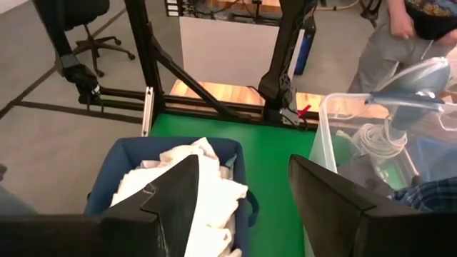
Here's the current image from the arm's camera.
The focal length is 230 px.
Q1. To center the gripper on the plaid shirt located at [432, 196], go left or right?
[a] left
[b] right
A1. b

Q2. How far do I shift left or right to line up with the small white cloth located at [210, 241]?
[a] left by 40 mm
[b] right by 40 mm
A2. a

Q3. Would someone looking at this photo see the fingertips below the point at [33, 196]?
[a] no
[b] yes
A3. a

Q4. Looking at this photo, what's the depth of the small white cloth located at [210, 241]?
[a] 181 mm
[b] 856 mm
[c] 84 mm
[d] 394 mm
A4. d

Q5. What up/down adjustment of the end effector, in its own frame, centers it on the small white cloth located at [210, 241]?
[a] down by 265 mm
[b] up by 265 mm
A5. a

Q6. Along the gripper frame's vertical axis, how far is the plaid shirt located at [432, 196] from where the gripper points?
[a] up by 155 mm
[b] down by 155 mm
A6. b

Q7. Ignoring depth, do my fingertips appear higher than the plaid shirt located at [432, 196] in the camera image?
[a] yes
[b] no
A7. a

